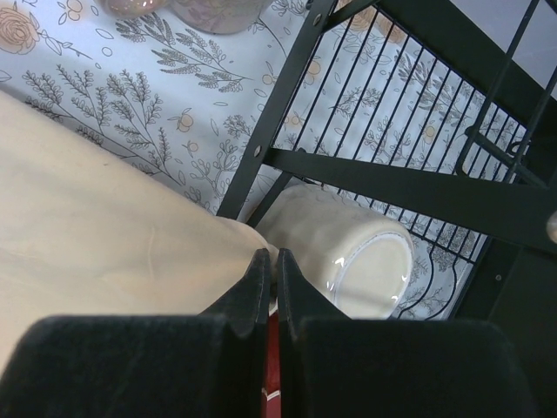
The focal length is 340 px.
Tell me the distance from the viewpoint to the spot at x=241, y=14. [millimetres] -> The spot at x=241, y=14 sits about 230 millimetres away.
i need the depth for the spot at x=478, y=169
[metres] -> It's 0.365 metres away.
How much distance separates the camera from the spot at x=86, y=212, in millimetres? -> That's 226 millimetres.
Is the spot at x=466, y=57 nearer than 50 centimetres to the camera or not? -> yes
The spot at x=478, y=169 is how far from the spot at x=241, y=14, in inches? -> Around 11.4 inches, point to point.
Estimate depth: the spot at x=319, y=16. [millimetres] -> The camera is 226 millimetres from the spot at x=319, y=16.
